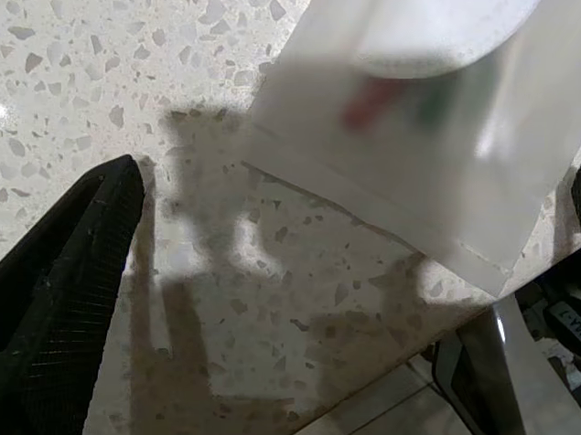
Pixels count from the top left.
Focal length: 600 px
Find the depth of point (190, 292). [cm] around 14.3 centimeters
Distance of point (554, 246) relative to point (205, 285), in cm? around 8.2 centimeters
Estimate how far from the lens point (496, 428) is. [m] around 0.819 meters
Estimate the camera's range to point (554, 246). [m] around 0.137 meters
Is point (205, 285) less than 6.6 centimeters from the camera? no
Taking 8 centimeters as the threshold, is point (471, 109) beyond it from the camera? yes
